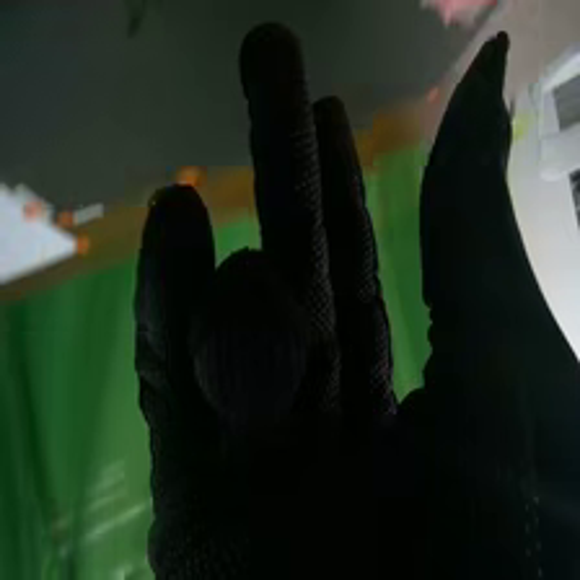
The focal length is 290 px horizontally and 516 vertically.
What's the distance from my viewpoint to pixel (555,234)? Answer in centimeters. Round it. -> approximately 268 cm
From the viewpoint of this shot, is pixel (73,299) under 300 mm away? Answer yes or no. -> no
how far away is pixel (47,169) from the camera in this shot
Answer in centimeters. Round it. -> approximately 22 cm
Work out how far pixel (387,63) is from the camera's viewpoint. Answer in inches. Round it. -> approximately 11 in
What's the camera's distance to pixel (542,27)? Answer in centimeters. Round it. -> approximately 34 cm
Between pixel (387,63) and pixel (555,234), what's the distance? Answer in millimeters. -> approximately 3357 mm
